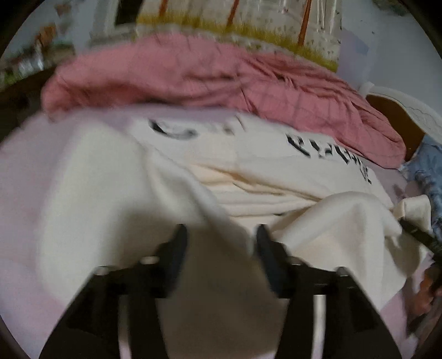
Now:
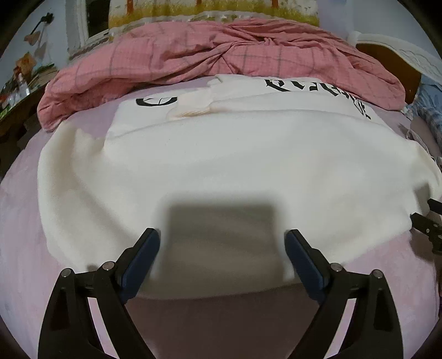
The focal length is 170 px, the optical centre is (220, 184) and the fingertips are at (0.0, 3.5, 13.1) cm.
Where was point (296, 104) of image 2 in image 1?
[314, 174]
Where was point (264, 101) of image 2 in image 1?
[287, 167]
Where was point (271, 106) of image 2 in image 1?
[293, 176]
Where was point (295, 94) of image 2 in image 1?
[313, 159]
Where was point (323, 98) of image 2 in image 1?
[337, 166]
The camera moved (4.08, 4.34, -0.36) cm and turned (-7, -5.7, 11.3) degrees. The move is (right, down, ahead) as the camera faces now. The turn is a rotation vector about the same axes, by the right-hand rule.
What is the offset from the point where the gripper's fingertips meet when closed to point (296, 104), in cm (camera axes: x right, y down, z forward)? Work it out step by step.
Same point in image 1: (314, 174)
Lens distortion: large, but it has little effect on this depth
Without the rotation = (314, 174) rotated by (7, 5.7, -11.3) degrees = (333, 130)
Shift in x = 333 - 296 = 37 px
Pixels from centre = 333 - 220 = 113 px
Depth = (focal length * move right - pixels from centre * move ahead) / shift = (170 * 4.08 - 113 * (-0.36)) / 37 = (693.6 - (-40.68)) / 37 = 734.28 / 37 = 19.8 cm
Right of the camera ~ 10.4 cm
Down from the camera ~ -10.9 cm
Offset = (right, down, depth) - fingertips = (10.4, -10.9, 19.8) - (0.0, 3.5, 13.1) = (10.4, -14.4, 6.7) cm
Is that point where the fingertips would close? no
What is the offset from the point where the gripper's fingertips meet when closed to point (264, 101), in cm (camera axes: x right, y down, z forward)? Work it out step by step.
Same point in image 1: (287, 167)
Lens distortion: large, but it has little effect on this depth
Without the rotation = (287, 167) rotated by (7, 5.7, -11.3) degrees = (302, 129)
Shift in x = 302 - 264 = 38 px
Pixels from centre = 302 - 220 = 82 px
Depth = (focal length * move right - pixels from centre * move ahead) / shift = (170 * 4.08 - 82 * (-0.36)) / 38 = (693.6 - (-29.52)) / 38 = 723.12 / 38 = 19.0 cm
Right of the camera ~ 5.6 cm
Down from the camera ~ -10.3 cm
Offset = (right, down, depth) - fingertips = (5.6, -10.3, 19.0) - (0.0, 3.5, 13.1) = (5.6, -13.8, 5.9) cm
Is that point where the fingertips would close? no
